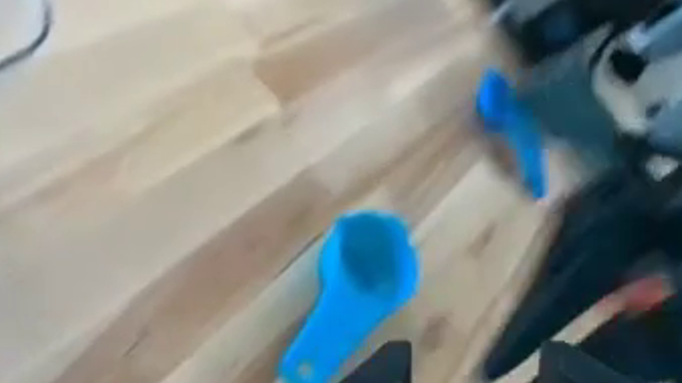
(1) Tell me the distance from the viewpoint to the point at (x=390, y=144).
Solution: Maybe 53.9 cm.
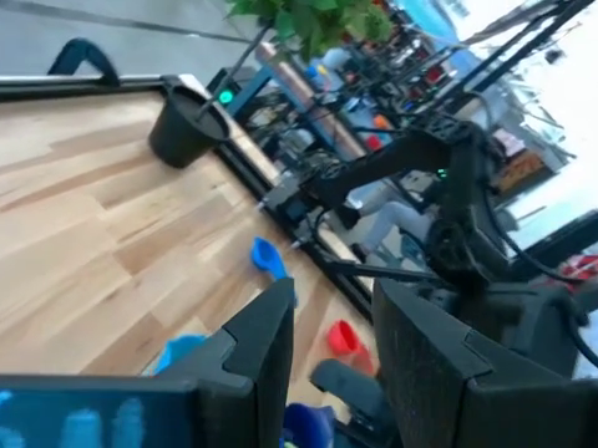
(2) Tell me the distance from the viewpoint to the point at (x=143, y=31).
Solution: Maybe 282.0 cm.
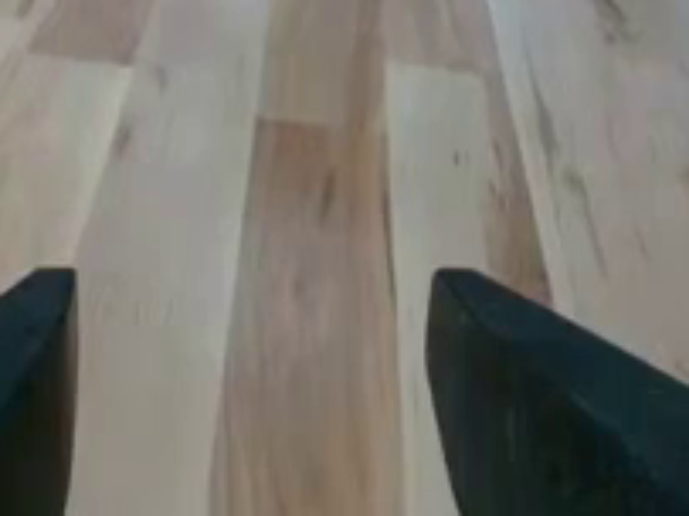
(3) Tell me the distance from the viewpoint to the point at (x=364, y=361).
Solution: Maybe 28.9 cm.
